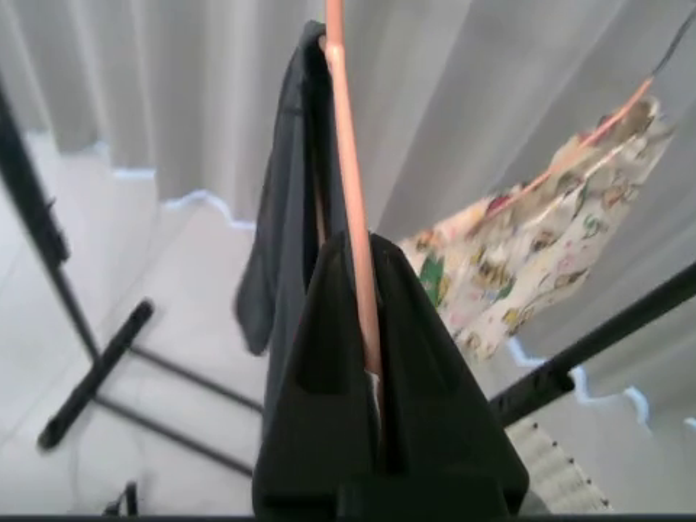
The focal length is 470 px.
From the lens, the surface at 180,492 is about 101.9 cm away.
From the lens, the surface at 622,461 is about 140.2 cm away.
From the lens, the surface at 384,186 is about 116.0 cm away.
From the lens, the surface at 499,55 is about 85.2 cm away.
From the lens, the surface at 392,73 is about 95.6 cm away.
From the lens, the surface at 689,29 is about 72.7 cm away.
